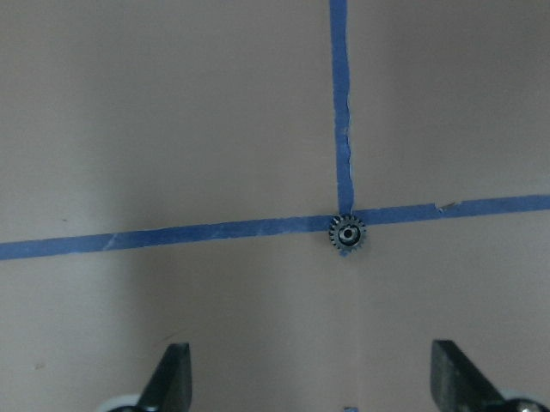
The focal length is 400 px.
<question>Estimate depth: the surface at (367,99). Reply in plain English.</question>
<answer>0.232 m.</answer>
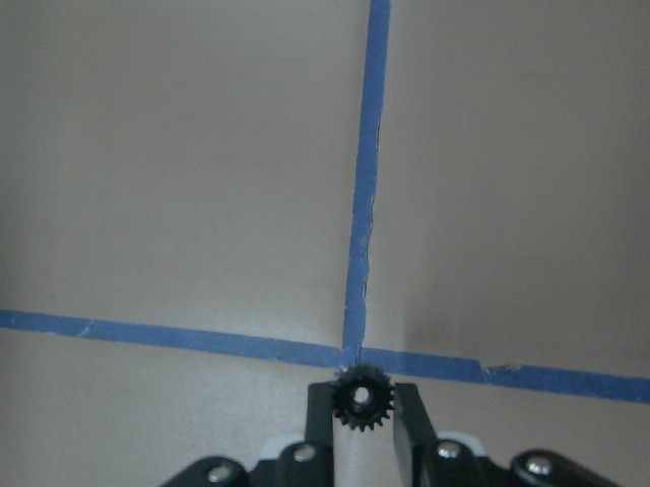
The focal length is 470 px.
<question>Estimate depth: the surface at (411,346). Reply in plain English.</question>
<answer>0.208 m.</answer>
